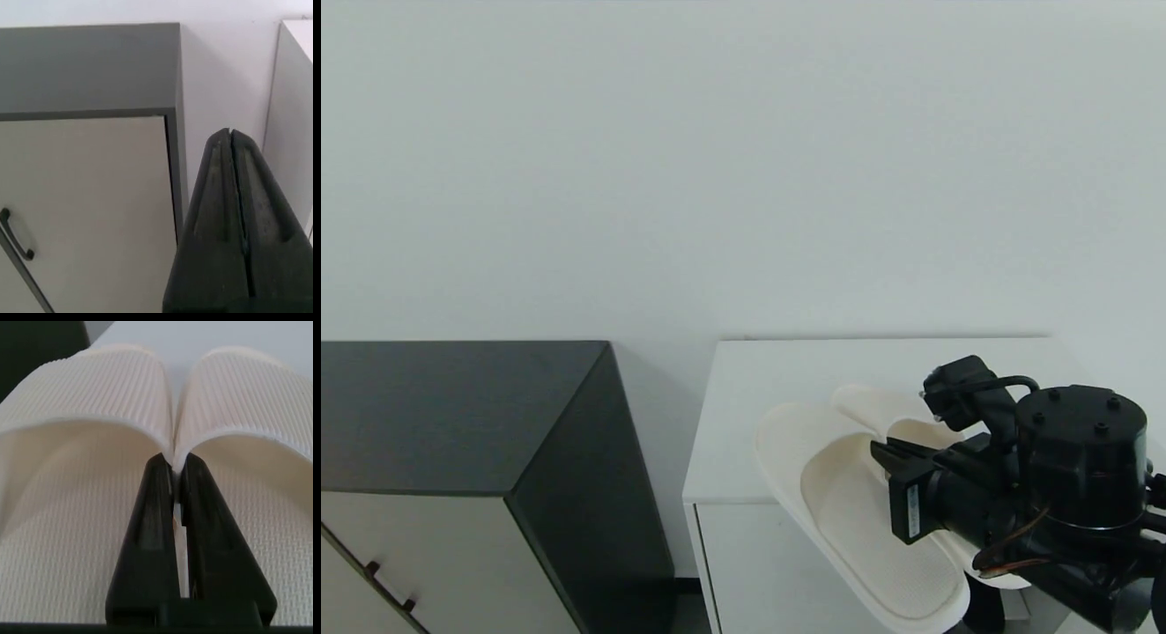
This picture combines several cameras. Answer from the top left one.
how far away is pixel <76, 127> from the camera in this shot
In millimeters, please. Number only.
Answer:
358
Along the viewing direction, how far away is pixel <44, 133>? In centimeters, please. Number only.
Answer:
36.8
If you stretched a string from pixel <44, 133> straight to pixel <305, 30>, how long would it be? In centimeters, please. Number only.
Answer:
38.9
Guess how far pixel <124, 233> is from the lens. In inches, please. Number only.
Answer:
18.5
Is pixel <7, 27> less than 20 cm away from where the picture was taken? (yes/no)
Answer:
No
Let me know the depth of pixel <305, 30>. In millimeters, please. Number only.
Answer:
484
